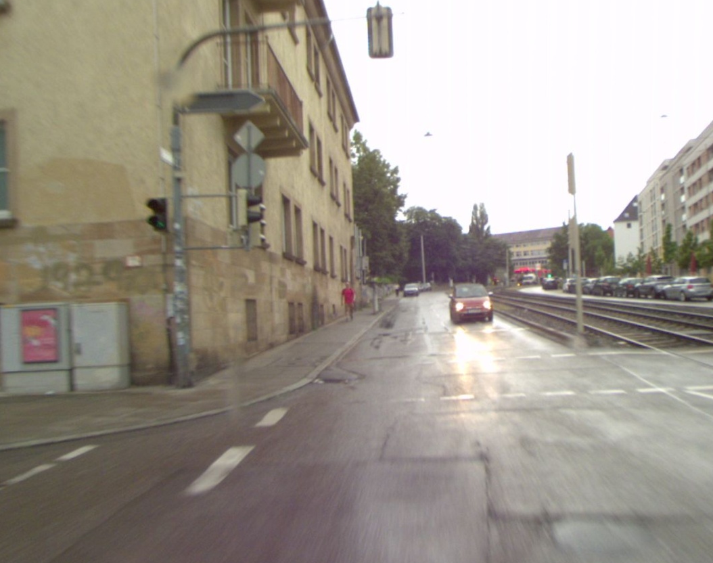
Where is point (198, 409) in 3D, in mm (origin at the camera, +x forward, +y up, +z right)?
(9275, -1868, -2199)

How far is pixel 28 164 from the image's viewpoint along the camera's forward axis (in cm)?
1146

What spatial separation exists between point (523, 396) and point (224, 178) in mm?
7454

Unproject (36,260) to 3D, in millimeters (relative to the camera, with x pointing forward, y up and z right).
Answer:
(11341, 341, -5318)

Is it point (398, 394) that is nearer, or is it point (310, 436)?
point (310, 436)

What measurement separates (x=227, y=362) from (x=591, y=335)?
11.9m

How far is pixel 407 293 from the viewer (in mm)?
76235

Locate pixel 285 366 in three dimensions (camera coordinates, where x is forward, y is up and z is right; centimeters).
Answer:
(1324, -180, -138)

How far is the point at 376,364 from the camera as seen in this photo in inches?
543

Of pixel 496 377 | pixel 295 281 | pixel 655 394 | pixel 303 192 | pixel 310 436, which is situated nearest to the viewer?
pixel 310 436

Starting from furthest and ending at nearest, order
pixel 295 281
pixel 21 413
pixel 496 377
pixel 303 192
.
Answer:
pixel 303 192, pixel 295 281, pixel 496 377, pixel 21 413

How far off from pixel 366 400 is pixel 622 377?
192 inches

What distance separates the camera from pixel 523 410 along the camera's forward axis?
8.51 meters

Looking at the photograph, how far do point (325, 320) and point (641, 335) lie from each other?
12.2 meters

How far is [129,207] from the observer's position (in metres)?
11.1

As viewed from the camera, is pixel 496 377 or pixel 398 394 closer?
pixel 398 394

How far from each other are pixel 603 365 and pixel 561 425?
17.9 feet

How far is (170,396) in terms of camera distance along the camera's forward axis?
1045 cm

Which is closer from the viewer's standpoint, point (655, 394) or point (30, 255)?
point (655, 394)

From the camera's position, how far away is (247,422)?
8.33 m

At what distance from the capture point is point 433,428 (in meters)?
7.77

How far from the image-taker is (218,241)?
12.5 metres

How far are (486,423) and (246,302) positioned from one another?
773 centimetres
